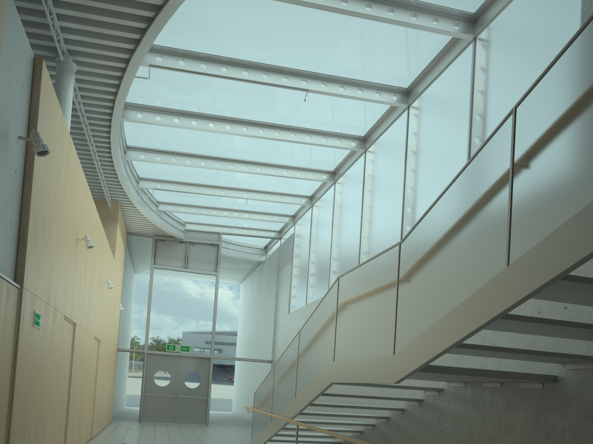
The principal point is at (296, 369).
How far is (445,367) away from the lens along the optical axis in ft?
13.8

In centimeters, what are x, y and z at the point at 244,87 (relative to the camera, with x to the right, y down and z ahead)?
(-81, -443, 772)

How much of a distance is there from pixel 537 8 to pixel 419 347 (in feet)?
13.6

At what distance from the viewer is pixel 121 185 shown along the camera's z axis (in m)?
10.8

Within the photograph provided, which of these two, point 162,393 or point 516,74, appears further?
point 162,393

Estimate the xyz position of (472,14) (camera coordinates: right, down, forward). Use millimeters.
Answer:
(2176, -4401, 6092)

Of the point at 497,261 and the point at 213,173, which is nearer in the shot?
the point at 497,261

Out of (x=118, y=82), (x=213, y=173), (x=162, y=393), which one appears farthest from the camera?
(x=162, y=393)

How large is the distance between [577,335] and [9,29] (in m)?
4.84

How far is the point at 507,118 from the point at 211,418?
13.3m

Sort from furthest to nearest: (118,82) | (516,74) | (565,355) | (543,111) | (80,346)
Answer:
(80,346)
(118,82)
(516,74)
(565,355)
(543,111)

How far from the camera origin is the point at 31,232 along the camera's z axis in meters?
4.44

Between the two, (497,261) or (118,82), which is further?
(118,82)

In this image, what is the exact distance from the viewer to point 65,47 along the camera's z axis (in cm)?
600

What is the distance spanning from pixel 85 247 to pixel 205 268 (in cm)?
812

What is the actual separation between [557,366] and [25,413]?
5.01m

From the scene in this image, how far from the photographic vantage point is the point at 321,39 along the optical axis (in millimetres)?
6583

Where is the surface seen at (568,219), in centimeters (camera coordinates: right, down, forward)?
(139, -76, 250)

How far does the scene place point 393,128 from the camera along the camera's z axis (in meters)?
8.36

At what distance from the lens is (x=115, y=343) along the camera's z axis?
45.0 feet

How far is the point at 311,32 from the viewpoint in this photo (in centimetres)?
645

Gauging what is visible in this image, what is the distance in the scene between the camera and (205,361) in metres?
15.4

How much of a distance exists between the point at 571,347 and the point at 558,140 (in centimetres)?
227
